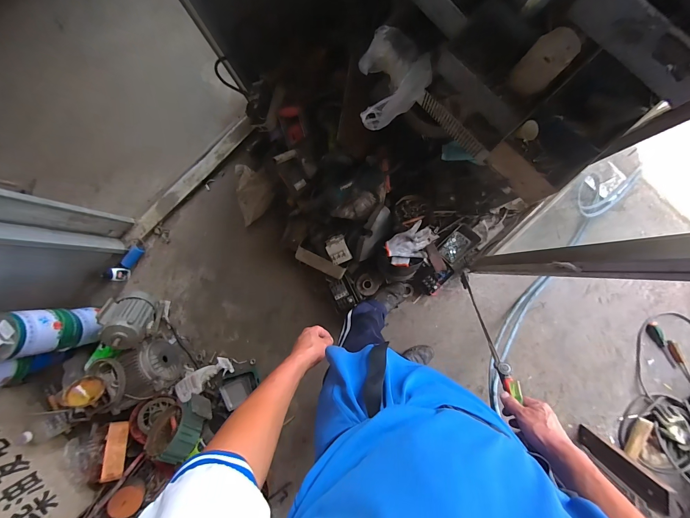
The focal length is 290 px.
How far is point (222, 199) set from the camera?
1.384 metres

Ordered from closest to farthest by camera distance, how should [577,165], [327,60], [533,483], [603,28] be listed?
1. [533,483]
2. [603,28]
3. [577,165]
4. [327,60]

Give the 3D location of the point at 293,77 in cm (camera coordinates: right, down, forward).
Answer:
(-18.6, -64.9, 104.5)

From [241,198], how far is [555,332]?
4.928 ft

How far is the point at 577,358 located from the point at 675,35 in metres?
1.224

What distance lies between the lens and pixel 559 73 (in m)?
0.545

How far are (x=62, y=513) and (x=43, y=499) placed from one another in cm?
9.3

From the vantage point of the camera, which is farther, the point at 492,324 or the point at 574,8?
the point at 492,324

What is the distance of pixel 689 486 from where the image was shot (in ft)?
3.574

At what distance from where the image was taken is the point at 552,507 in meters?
0.266

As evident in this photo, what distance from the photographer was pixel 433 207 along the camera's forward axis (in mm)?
1140

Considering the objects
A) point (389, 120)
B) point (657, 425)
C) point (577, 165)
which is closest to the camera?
point (577, 165)

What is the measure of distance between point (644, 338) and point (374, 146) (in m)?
1.336

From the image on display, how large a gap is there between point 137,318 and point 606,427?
76.73 inches

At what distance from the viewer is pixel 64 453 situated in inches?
50.19

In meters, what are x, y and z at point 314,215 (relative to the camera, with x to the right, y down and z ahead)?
(-0.127, -0.176, 1.193)

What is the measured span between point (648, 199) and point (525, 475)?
1.476m

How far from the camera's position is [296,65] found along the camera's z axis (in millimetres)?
1037

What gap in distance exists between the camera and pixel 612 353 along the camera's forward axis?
1.206 m

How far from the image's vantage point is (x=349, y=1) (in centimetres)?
95.8

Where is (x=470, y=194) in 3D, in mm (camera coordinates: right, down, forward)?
(499, -258, 1167)

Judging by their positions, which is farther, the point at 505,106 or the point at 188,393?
the point at 188,393

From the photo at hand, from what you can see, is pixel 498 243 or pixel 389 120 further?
pixel 498 243
